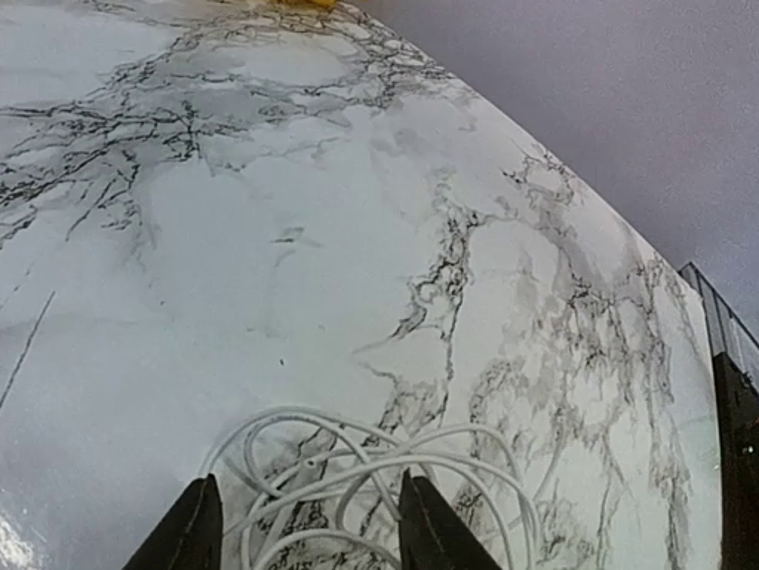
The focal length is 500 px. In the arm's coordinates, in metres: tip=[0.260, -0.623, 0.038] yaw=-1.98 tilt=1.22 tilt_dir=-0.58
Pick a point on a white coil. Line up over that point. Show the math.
White coil: pixel (326, 447)
Where the gripper would land: (270, 521)
Error right in the image ≈ 0.016 m
Error up in the image ≈ 0.022 m
Image right, in the arm's axes = (cos(yaw), sin(yaw)) = (cos(-1.98), sin(-1.98)) = (-0.398, -0.917)
Image up, in the arm's axes = (-sin(yaw), cos(yaw)) = (0.917, -0.398)
Move = error right × image right + error up × image up = 0.016 × (-0.398, -0.917) + 0.022 × (0.917, -0.398) = (0.014, -0.023) m
New position = tip + move = (0.260, -0.623) + (0.014, -0.023) = (0.274, -0.646) m
Length of the move = √(0.014² + (-0.023)²) = 0.027 m
Lined up already (within 0.02 m)? 0.027 ≥ 0.02, so no
